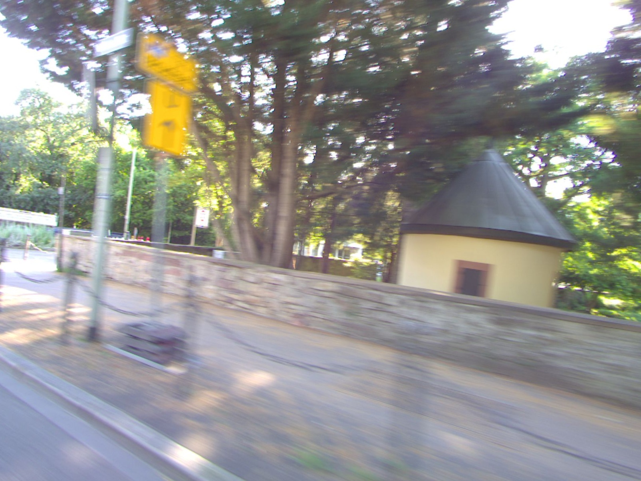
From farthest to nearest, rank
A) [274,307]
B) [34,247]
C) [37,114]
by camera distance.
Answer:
[37,114]
[34,247]
[274,307]

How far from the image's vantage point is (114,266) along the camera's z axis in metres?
9.74

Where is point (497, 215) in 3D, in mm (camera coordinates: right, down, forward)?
(4030, -535, 9253)

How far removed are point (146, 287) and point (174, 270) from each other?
1.10 meters

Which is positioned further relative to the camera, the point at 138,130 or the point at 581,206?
the point at 581,206

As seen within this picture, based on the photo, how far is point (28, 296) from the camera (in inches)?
271

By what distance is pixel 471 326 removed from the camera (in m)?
5.34

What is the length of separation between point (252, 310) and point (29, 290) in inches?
176

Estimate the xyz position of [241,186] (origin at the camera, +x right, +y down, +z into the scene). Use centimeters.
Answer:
(-181, -118, 901)

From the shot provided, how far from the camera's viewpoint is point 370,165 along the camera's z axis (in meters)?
7.36

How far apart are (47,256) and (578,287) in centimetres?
4150

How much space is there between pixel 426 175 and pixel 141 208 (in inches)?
1074

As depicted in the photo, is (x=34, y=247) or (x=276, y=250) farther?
(x=34, y=247)

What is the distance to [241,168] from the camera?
8833mm

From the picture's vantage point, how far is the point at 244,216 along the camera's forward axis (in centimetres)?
844

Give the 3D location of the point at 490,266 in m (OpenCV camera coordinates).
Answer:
(3.91, 0.58, 9.28)

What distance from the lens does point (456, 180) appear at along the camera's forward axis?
10.7m

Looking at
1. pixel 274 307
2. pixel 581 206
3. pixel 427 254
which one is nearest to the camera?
pixel 274 307

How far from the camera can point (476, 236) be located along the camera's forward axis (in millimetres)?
9307

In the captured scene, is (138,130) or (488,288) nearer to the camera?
(138,130)

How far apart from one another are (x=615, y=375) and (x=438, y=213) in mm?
5820

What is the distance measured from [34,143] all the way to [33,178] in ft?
8.65

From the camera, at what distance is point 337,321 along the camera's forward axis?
6337 millimetres
